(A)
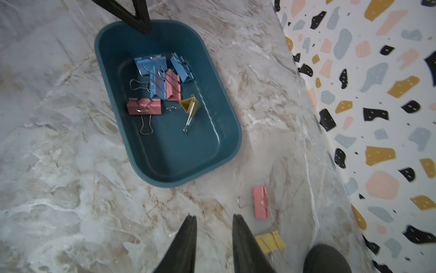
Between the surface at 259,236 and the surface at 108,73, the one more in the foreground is the surface at 108,73.
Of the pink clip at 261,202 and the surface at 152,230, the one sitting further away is the pink clip at 261,202.
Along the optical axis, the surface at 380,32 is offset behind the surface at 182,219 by 7.0 cm.
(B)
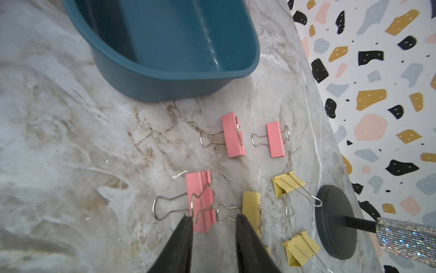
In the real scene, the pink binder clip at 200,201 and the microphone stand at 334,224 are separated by 24.8 cm, point to point.
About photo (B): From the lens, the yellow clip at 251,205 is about 17.8 cm away.
